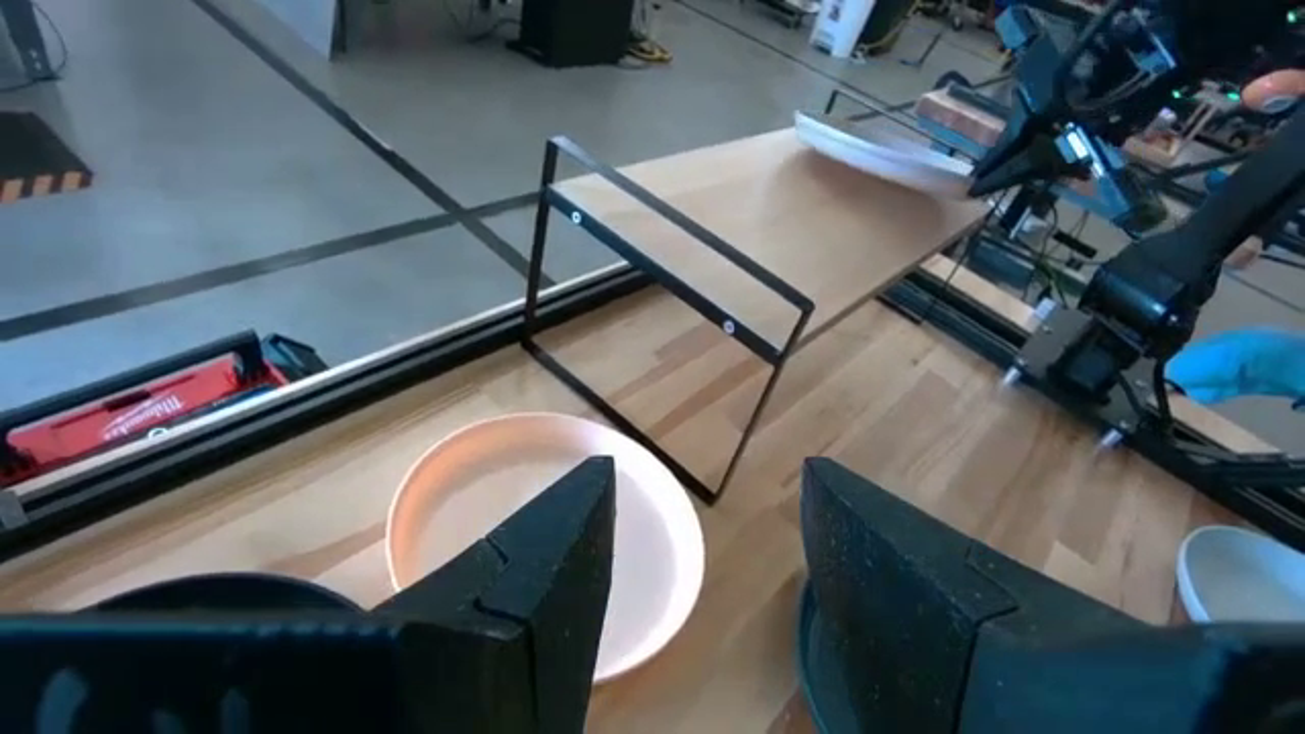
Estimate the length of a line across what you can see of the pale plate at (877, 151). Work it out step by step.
Real size ≈ 15.8 cm
Edge pixels: (796, 125), (970, 183)
Size in pixels = √((970 − 796)² + (183 − 125)²) = 183 px
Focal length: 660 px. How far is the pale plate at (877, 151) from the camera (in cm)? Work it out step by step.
Distance = focal length × real size / size in pixels = 660 × 15.8 / 183 = 57.0 cm
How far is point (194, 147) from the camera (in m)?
2.196
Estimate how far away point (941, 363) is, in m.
0.687
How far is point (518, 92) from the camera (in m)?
3.257
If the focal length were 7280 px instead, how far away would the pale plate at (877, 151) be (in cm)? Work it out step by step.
Distance = focal length × real size / size in pixels = 7280 × 15.8 / 183 = 628.5 cm
